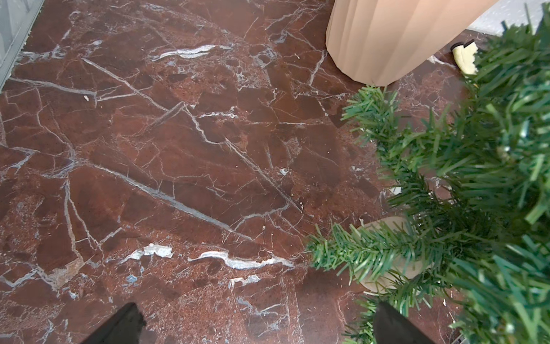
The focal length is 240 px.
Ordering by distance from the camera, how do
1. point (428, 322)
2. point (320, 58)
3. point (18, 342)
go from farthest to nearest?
1. point (320, 58)
2. point (428, 322)
3. point (18, 342)

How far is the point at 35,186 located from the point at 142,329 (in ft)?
0.638

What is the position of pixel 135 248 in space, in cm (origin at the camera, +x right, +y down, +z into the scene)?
(-15.9, 8.1, 26.0)

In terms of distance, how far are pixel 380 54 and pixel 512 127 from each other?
291 mm

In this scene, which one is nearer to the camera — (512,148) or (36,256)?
(512,148)

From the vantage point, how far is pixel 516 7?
576mm

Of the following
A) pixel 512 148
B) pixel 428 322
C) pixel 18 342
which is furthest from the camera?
pixel 428 322

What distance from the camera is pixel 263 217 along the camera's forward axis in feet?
1.017

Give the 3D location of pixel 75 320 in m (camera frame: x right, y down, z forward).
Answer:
(-0.201, 0.139, 0.224)

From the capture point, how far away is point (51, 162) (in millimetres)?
267

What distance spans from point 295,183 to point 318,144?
7.2cm

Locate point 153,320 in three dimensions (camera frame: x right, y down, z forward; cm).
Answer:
(-12.8, 14.6, 24.2)

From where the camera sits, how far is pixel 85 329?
224 millimetres

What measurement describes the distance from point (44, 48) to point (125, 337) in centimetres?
41.5

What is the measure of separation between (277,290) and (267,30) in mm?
387

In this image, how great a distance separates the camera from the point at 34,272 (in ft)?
0.749

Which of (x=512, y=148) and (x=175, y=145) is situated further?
(x=175, y=145)

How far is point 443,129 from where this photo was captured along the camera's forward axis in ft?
0.553

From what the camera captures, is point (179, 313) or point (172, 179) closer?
point (179, 313)

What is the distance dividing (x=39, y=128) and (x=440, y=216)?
1.437 ft

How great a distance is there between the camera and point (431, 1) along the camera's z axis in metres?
0.286

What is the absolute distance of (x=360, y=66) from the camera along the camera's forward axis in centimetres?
39.7

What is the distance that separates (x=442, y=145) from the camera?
0.166 meters
